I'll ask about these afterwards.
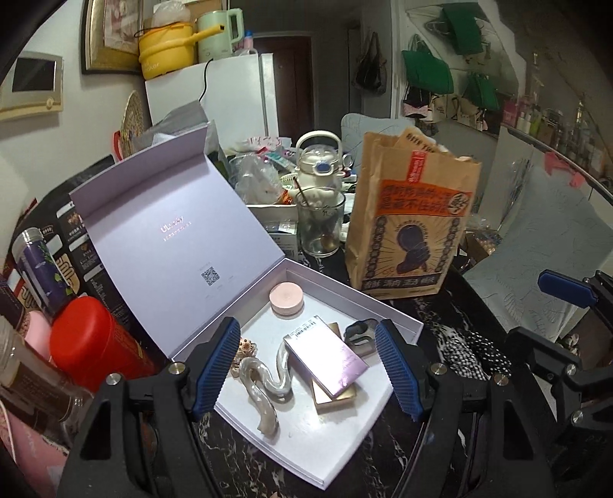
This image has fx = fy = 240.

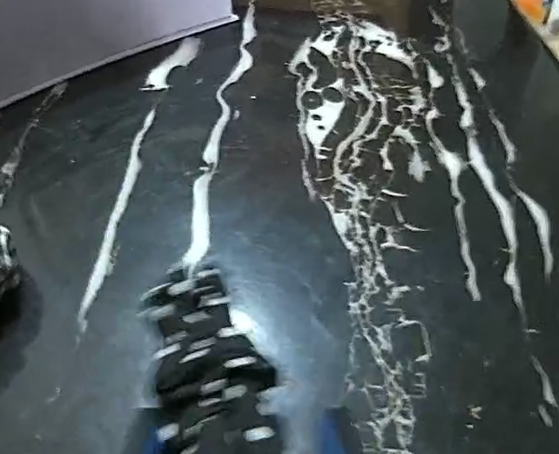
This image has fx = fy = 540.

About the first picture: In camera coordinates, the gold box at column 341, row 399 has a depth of 21.3 cm.
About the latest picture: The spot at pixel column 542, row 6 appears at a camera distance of 167.1 cm.
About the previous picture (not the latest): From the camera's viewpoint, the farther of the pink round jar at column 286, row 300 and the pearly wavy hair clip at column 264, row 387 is the pink round jar.
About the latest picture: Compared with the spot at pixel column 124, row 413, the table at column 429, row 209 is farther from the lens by 5.3 cm.
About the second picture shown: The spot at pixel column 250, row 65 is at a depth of 24.3 cm.
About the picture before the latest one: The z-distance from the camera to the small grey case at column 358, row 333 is 27.4 cm.
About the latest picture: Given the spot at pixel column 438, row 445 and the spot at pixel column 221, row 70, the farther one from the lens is the spot at pixel column 221, row 70.
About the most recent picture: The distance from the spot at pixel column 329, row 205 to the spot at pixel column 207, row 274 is 5.2 cm.
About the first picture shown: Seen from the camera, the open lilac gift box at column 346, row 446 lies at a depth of 20.0 cm.
